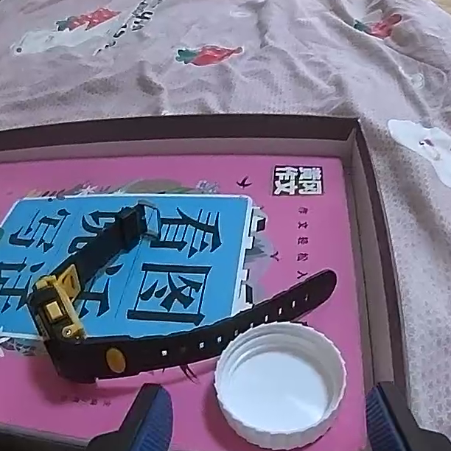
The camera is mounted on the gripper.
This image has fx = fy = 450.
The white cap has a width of 5.1 cm.
